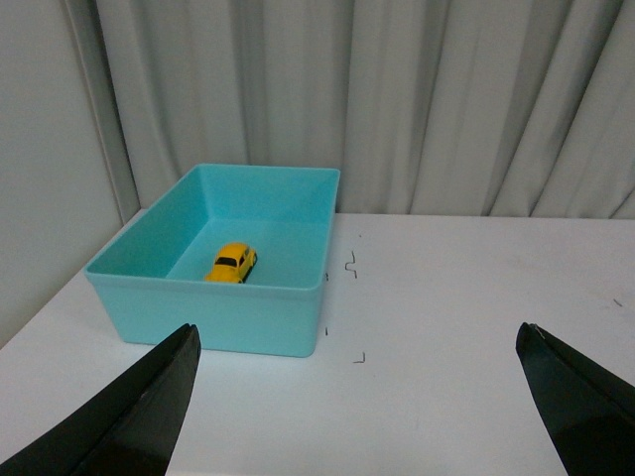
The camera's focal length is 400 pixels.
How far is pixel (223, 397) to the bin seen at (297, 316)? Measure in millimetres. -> 106 millimetres.
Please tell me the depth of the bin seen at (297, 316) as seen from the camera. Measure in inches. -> 14.8 inches.
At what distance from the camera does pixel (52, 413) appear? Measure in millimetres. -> 366 millimetres.
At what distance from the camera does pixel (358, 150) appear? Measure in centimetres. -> 60.5 centimetres.
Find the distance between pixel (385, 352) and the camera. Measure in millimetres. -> 432 millimetres.
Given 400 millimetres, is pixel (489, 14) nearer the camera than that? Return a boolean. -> False
